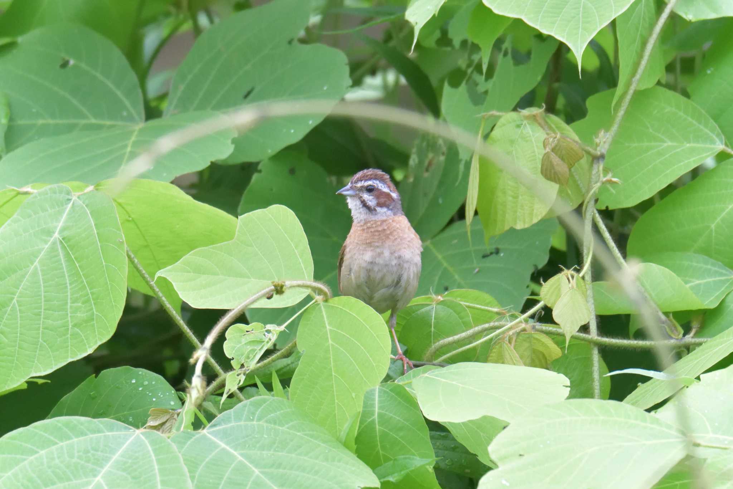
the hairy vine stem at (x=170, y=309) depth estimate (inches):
19.4
